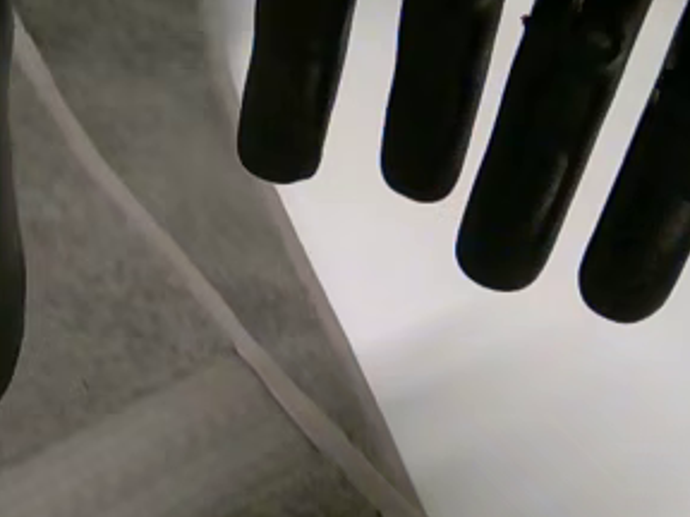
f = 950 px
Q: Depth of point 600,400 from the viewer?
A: 29.7 cm
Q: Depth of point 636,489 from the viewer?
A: 27.5 cm
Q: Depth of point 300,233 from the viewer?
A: 31.1 cm
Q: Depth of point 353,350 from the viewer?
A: 28.1 cm
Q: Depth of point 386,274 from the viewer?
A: 31.0 cm
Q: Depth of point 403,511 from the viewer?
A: 24.0 cm
